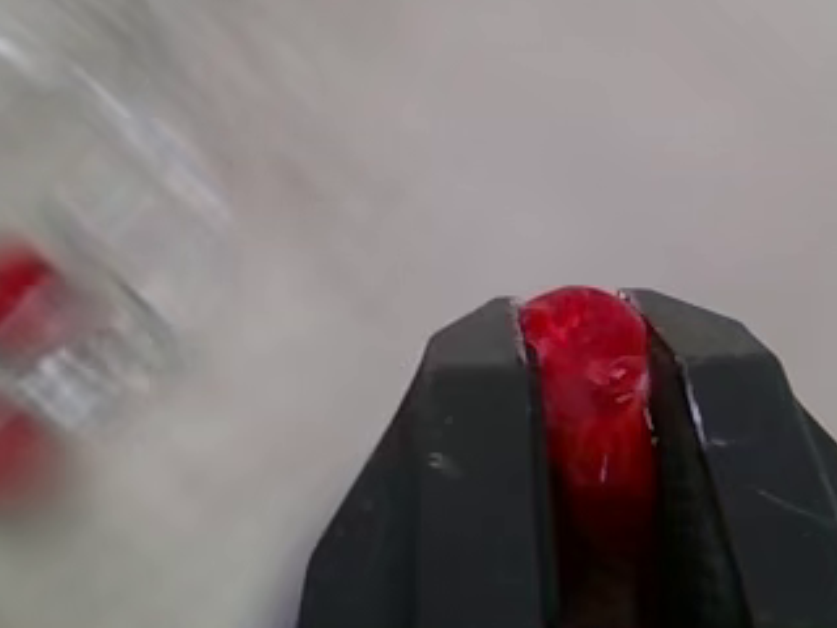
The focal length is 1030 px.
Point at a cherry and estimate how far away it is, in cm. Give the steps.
Location: (584, 375)
Opposite edges: (584, 288), (594, 549)
Size in the image = sqrt((594 - 584)^2 + (549 - 288)^2) = 261 px
Real size ≈ 2.1 cm
Distance from the camera = focal length * real size / size in the image = 1030 * 2.1 / 261 = 8.3 cm
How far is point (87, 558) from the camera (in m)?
0.25
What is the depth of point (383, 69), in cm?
29.3
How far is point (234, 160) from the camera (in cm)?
28.8
